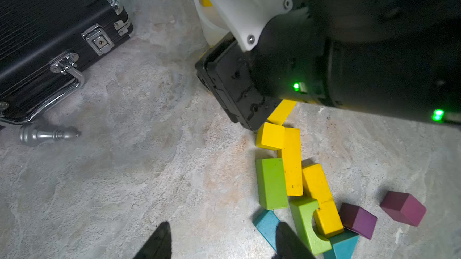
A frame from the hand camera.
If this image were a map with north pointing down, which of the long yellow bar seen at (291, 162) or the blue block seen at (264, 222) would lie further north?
the blue block
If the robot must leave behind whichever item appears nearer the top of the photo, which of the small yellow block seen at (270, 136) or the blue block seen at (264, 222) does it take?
the blue block
